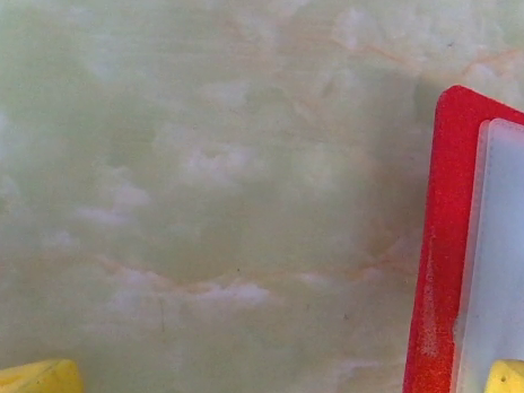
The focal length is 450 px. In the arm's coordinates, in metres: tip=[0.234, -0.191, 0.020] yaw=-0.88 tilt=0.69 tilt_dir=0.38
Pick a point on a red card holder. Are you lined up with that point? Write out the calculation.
Red card holder: at (428, 285)
Going straight down, the gripper lands at: (270, 348)
Gap right in the image: about 0.038 m
Gap up in the image: about 0.016 m
Image right, in the arm's axes = (cos(yaw), sin(yaw)) = (cos(-0.88), sin(-0.88)) = (0.637, -0.771)
Image up, in the arm's axes = (-sin(yaw), cos(yaw)) = (0.771, 0.637)
Move = gap right * image right + gap up * image up = 0.038 * (0.637, -0.771) + 0.016 * (0.771, 0.637) = (0.037, -0.019) m
Target = tip + move = (0.234, -0.191) + (0.037, -0.019) = (0.271, -0.210) m
Distance to move = sqrt(0.037^2 + (-0.019)^2) = 0.042 m
Lined up (within 0.02 m)? 0.042 >= 0.02, so no
